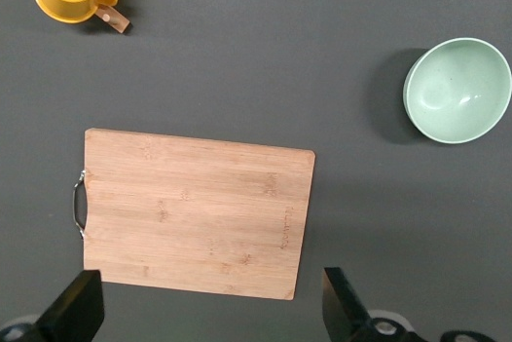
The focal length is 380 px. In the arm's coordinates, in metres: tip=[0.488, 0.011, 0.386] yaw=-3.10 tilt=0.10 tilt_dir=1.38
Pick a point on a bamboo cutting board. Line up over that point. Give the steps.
Bamboo cutting board: at (192, 214)
Going straight down, the gripper lands at: (236, 144)
Offset right in the image ≈ -0.068 m
Offset up in the image ≈ -0.104 m
Image right, in the arm's axes = (cos(yaw), sin(yaw)) = (cos(-3.10), sin(-3.10)) = (-0.999, -0.042)
Image up, in the arm's axes = (-sin(yaw), cos(yaw)) = (0.042, -0.999)
Move = offset right × image right + offset up × image up = -0.068 × (-0.999, -0.042) + (-0.104) × (0.042, -0.999) = (0.064, 0.107) m
New position = tip + move = (0.488, 0.011) + (0.064, 0.107) = (0.552, 0.118) m
Length of the move = √(0.064² + 0.107²) = 0.125 m
Lined up to begin with (within 0.02 m)? 0.125 ≥ 0.02, so no
